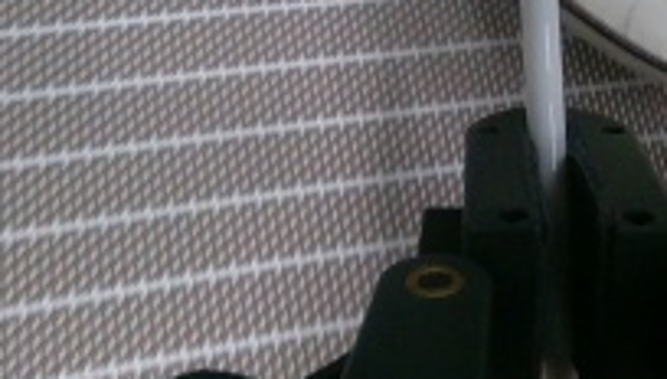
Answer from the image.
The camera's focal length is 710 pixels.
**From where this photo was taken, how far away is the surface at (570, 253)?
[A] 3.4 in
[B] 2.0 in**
A

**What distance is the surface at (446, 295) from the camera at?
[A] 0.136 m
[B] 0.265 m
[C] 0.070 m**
C

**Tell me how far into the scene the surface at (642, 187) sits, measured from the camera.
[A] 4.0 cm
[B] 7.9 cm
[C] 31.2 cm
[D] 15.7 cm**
B

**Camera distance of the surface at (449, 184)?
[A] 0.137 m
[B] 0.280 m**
A

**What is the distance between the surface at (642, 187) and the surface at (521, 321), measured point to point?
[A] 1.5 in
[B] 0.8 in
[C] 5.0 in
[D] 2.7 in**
B

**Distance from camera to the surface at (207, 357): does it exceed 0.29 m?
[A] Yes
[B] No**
B

